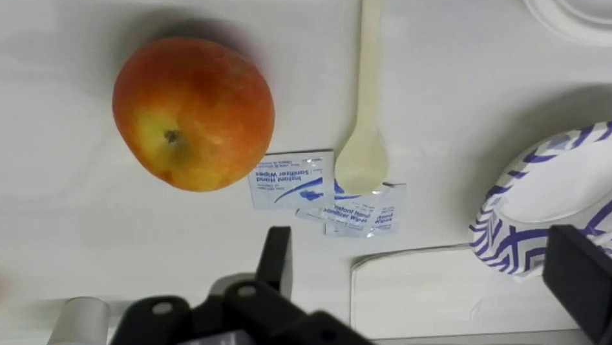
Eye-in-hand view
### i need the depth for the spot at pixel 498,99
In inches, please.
11.2 inches

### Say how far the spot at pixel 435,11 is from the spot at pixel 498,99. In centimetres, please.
7.5 centimetres

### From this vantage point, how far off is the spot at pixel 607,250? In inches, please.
13.7 inches

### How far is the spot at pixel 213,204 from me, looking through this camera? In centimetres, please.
33.1 centimetres

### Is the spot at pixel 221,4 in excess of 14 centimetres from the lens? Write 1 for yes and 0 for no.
1

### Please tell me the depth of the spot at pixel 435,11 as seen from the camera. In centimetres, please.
24.5 centimetres

